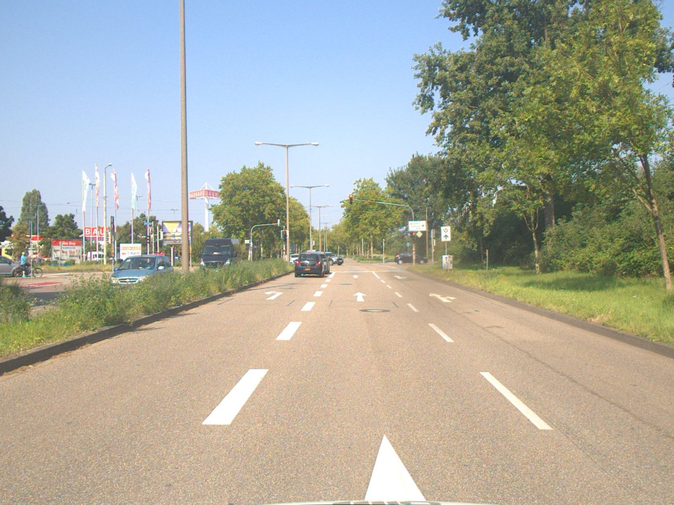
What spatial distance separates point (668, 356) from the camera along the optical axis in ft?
33.4

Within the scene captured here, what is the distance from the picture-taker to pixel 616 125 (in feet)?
56.6

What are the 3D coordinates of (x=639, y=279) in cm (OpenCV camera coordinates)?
(1062, 89, 2367)

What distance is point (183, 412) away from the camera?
6476 millimetres

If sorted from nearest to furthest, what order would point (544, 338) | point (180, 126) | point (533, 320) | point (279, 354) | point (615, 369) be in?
point (615, 369) → point (279, 354) → point (544, 338) → point (533, 320) → point (180, 126)

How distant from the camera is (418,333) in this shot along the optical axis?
13148mm

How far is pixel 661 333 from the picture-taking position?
11189 millimetres

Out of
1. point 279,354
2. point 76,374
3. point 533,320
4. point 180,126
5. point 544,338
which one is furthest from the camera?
point 180,126

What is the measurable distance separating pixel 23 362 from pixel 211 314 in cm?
784

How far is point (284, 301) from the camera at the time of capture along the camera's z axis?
21032 mm

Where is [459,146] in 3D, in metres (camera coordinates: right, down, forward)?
(7.26, -5.99, 40.07)

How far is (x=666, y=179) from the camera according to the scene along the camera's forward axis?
31.6 m

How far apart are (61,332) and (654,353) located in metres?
9.24

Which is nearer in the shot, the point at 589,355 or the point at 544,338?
the point at 589,355

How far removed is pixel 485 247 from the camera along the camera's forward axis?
53.4m

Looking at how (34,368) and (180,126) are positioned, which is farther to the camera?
(180,126)

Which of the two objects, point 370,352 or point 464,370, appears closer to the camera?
point 464,370

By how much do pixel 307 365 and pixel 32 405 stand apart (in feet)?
11.9

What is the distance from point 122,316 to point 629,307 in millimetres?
9885

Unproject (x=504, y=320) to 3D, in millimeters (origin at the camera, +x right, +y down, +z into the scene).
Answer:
(3880, 1489, 15649)

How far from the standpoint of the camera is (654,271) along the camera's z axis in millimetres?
24165

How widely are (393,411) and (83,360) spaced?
4928 millimetres

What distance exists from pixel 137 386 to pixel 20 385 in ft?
4.26
